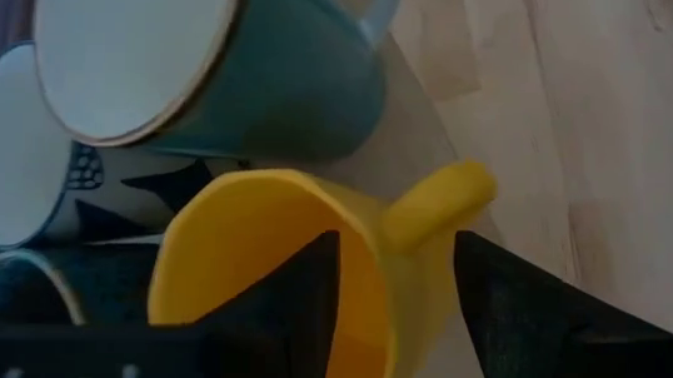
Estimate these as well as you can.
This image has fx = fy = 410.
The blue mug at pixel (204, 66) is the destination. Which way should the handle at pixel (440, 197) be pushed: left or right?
Left
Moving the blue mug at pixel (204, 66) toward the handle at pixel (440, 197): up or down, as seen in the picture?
Down
